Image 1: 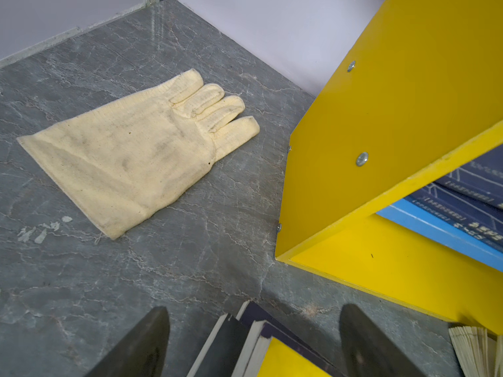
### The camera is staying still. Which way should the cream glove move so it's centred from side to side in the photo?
Right.

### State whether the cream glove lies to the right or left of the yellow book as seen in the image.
Left.

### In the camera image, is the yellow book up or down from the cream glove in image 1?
Down.

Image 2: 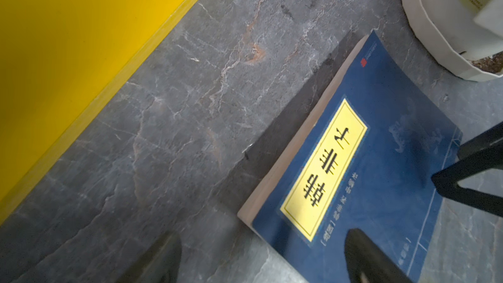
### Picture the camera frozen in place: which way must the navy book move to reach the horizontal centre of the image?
Left.

